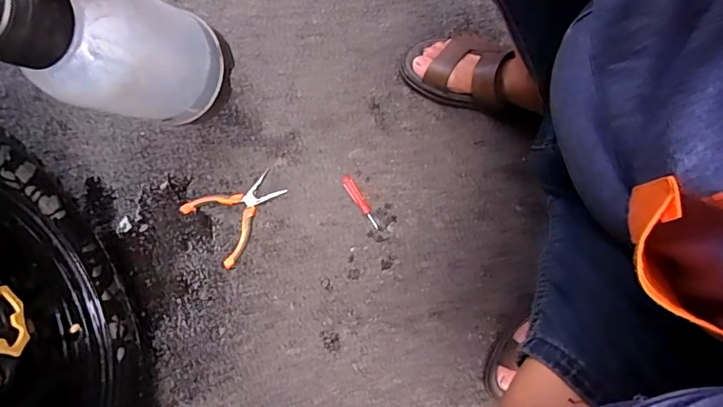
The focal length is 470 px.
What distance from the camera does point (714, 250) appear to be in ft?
0.776

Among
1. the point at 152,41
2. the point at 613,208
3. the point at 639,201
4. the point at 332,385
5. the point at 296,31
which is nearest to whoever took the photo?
the point at 639,201

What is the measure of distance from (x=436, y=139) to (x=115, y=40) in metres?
0.465

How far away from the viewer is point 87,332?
563mm

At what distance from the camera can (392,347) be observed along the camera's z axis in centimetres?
67.2

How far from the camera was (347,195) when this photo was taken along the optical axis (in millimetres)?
715

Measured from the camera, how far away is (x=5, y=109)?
29.21 inches

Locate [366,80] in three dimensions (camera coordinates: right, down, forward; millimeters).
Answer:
(8, -195, 756)

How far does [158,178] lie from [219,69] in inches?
10.28

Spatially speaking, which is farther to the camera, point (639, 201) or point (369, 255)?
point (369, 255)

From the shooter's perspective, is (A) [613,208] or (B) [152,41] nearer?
(A) [613,208]

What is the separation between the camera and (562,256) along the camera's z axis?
1.451 ft

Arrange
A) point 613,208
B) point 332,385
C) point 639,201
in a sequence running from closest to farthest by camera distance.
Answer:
point 639,201 < point 613,208 < point 332,385

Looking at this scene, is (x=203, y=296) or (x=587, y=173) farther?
(x=203, y=296)

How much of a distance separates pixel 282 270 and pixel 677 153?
1.787ft

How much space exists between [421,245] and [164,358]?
40.2 centimetres

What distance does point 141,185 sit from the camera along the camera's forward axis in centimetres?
72.3

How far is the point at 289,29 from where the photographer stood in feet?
2.531

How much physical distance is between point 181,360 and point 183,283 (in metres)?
0.109

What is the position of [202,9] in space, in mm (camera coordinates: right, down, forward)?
(-262, -320, 781)

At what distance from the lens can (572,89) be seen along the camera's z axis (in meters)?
0.382

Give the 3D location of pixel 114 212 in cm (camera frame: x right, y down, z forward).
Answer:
(-37.3, 1.3, 71.5)

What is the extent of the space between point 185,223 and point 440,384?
0.438 m
